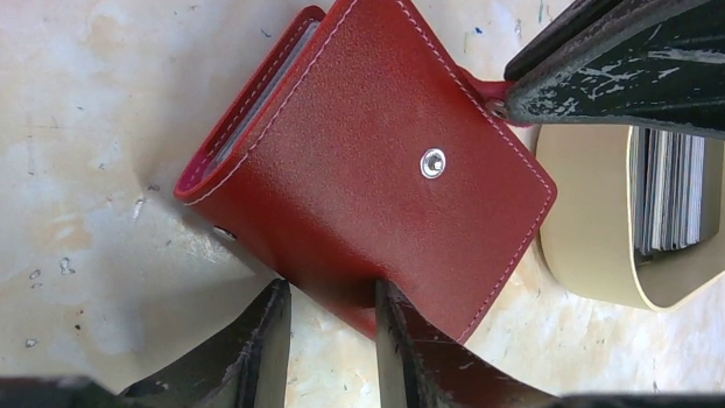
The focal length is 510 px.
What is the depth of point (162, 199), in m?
0.133
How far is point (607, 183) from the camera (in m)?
0.188
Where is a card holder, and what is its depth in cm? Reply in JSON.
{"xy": [368, 181], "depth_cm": 13.6}
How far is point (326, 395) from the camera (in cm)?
16.7
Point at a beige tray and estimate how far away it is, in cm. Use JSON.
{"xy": [585, 233], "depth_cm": 20.0}
